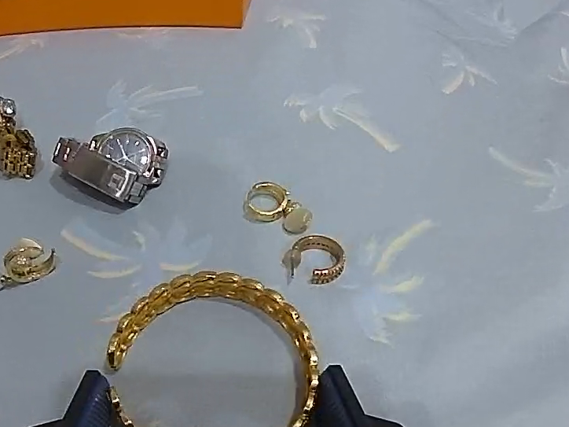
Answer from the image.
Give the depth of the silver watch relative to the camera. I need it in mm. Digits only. 169
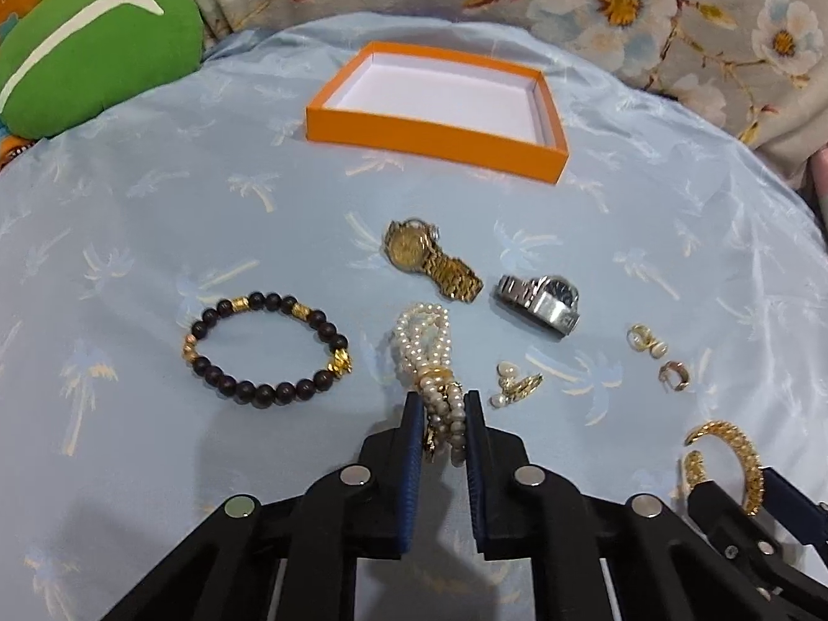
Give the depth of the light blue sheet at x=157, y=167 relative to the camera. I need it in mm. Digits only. 220
